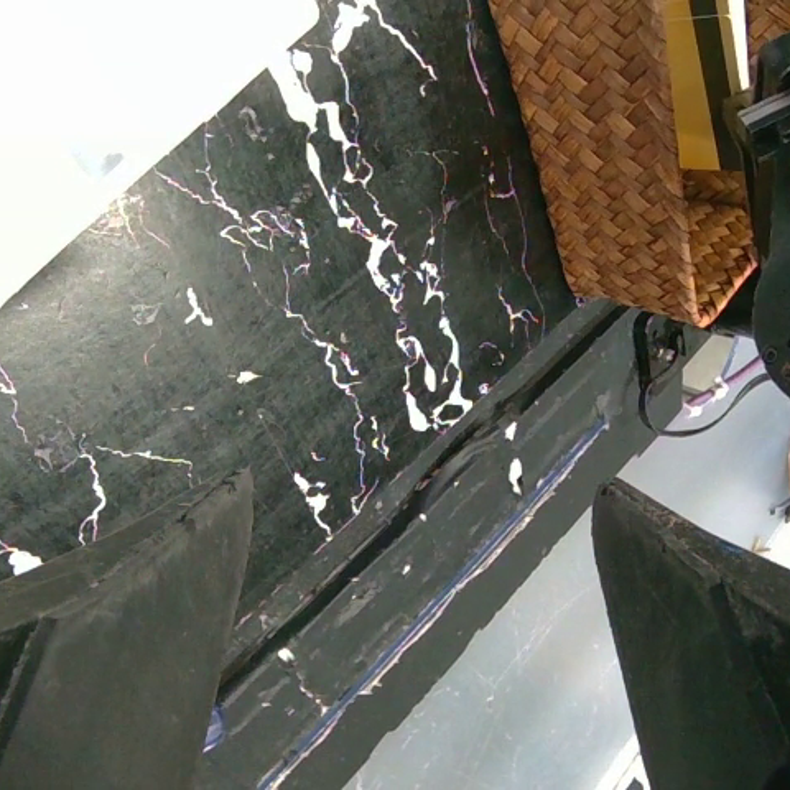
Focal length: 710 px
* **L/R of the woven basket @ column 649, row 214 w.r.t. gripper:** Right
* **the woven basket depth along approach from the jaw tips:** 7.2in
